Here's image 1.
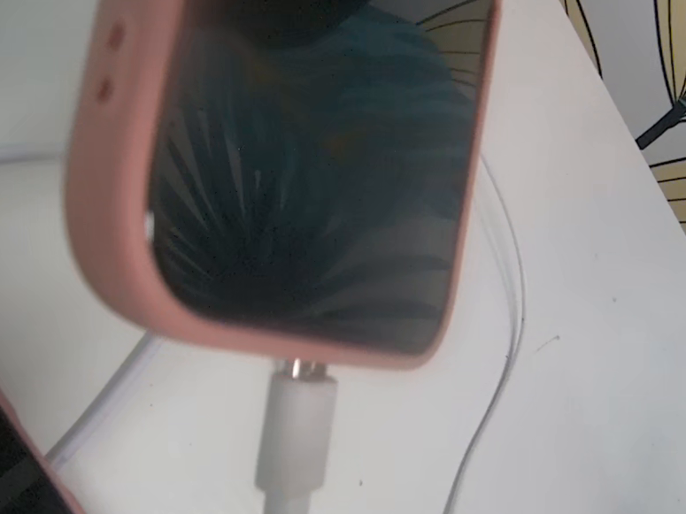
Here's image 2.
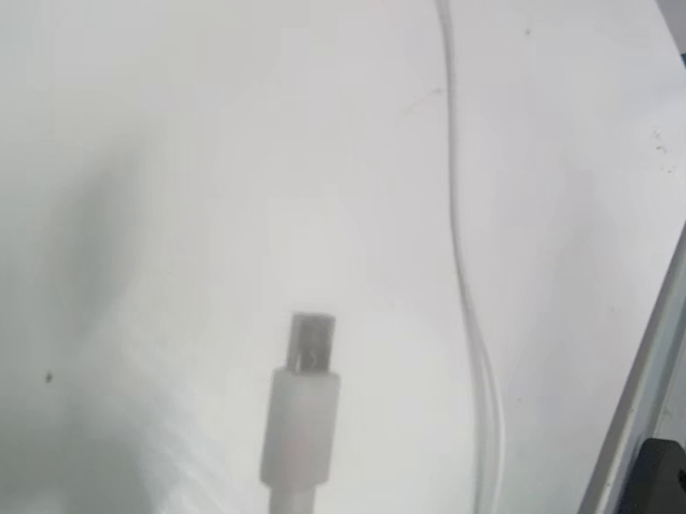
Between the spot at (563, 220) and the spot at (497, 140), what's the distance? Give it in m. 0.043
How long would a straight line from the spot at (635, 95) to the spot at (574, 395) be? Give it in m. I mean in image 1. 0.236
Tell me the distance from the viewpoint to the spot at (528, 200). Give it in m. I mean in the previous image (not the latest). 0.322
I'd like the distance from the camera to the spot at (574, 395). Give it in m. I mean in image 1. 0.306
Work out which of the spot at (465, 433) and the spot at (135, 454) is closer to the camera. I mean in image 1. spot at (135, 454)
